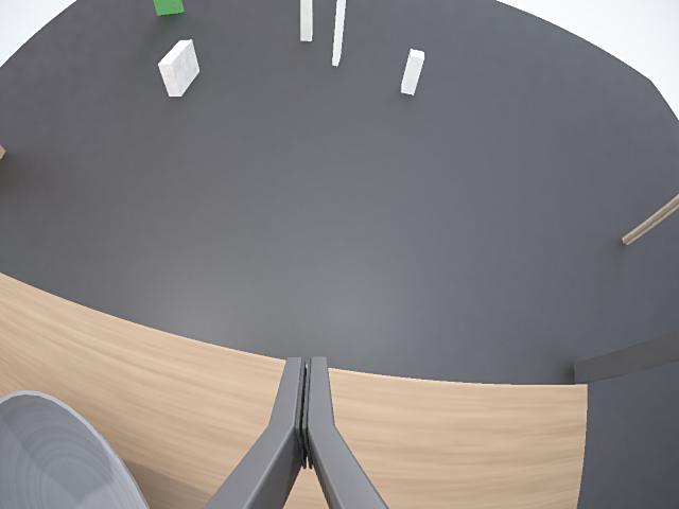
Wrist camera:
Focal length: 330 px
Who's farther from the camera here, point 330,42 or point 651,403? Point 330,42.
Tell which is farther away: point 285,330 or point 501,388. Point 285,330.
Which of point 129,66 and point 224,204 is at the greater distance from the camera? Point 129,66.
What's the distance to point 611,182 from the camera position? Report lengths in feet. 5.3 feet.
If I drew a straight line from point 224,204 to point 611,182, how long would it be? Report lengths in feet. 7.6 feet.
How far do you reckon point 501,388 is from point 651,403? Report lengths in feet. 5.9 feet.
